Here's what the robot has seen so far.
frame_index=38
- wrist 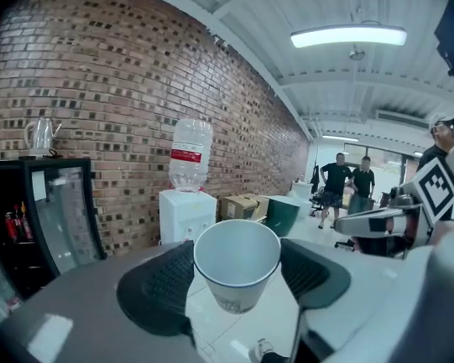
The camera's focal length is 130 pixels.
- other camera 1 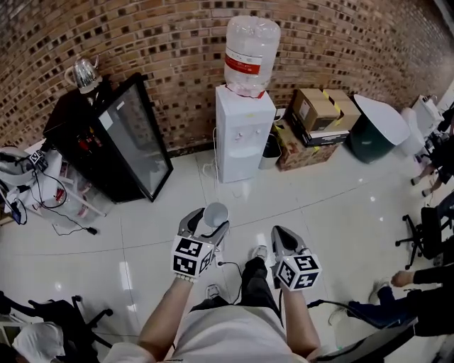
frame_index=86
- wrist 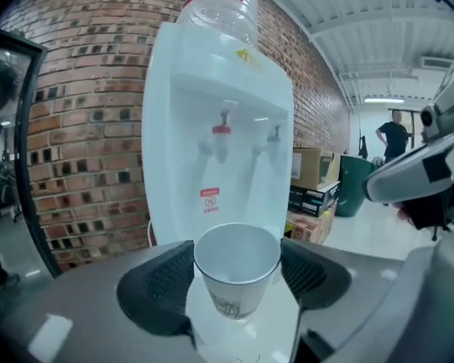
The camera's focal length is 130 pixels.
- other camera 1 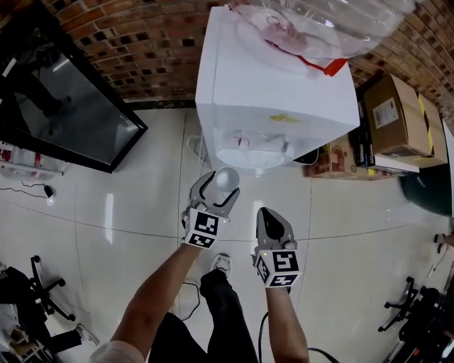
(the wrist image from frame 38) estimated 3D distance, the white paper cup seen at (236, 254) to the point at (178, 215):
61.7 cm
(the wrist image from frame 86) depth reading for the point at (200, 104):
14.8 cm
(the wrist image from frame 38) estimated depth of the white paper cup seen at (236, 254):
10.5 cm
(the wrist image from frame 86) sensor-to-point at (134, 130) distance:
41.4 cm
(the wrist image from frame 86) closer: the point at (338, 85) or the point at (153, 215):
the point at (153, 215)
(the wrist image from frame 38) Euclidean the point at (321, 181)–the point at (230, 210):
427.5 cm
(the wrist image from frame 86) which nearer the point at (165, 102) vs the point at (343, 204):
the point at (165, 102)
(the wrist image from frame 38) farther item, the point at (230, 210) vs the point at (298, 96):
the point at (298, 96)
